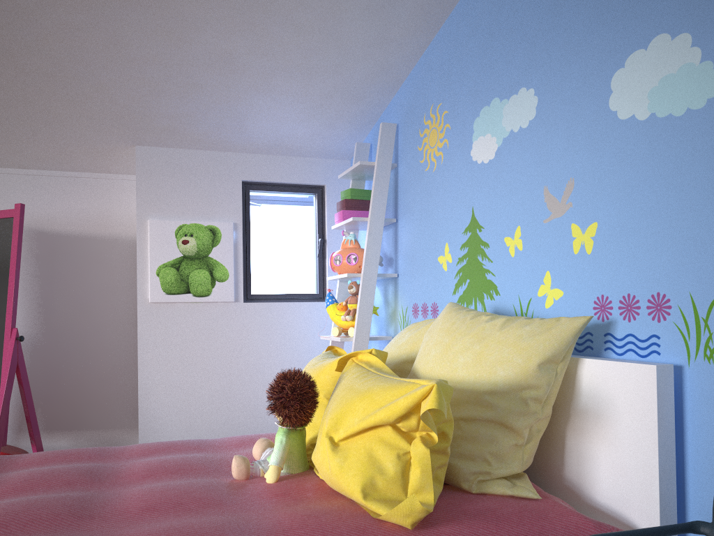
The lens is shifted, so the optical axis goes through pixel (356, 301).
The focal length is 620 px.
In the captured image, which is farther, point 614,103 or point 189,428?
point 189,428

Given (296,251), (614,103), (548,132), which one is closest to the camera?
(614,103)

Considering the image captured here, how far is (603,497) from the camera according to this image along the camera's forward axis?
1.58m

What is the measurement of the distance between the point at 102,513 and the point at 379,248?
1.80m

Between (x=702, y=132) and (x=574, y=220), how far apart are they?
0.46 m

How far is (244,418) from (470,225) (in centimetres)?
179

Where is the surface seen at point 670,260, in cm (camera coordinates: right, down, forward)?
(75, -10, 148)

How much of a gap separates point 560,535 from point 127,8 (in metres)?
2.28

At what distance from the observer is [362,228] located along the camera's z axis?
324 centimetres

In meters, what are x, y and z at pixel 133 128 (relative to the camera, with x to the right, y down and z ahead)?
(-1.13, -0.88, 3.12)

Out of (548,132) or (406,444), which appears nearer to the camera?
(406,444)

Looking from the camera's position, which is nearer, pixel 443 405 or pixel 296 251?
pixel 443 405

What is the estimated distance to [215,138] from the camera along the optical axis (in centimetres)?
329

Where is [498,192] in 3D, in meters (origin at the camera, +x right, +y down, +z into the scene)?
(0.50, -0.38, 2.18)

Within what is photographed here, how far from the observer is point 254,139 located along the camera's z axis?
3.34 metres

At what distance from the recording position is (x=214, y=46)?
256 centimetres

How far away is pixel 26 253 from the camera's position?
11.3 feet

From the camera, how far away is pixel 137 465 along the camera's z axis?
1.95 metres

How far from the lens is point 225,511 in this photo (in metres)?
1.50

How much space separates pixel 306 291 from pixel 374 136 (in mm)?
974

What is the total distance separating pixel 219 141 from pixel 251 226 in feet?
1.65

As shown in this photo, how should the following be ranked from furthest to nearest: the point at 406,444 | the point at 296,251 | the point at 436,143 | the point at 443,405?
the point at 296,251
the point at 436,143
the point at 406,444
the point at 443,405

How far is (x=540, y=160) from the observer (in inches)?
76.9
